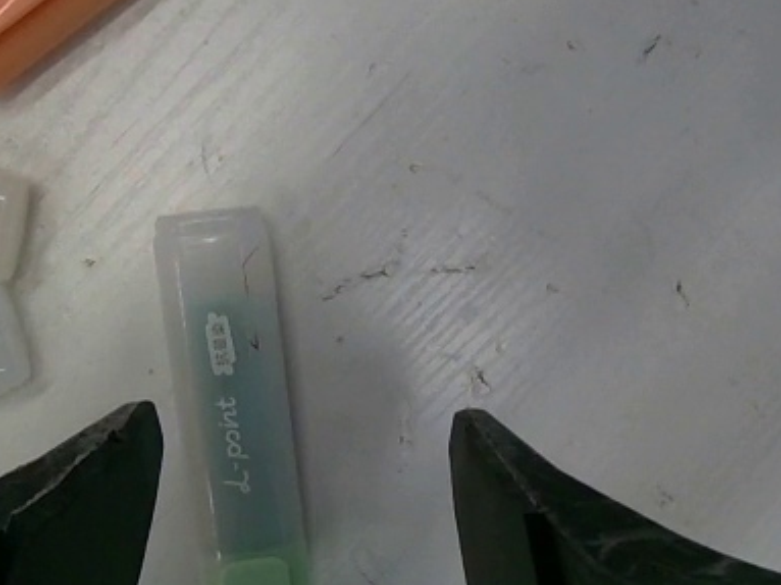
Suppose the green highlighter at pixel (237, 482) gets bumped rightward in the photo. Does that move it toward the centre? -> yes
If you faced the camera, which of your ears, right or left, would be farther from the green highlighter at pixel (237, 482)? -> left
